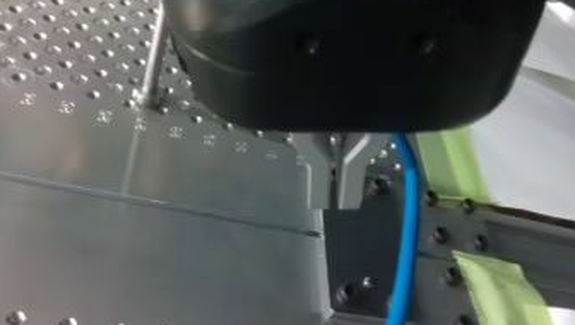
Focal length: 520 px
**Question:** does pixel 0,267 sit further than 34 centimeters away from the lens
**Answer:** Nope

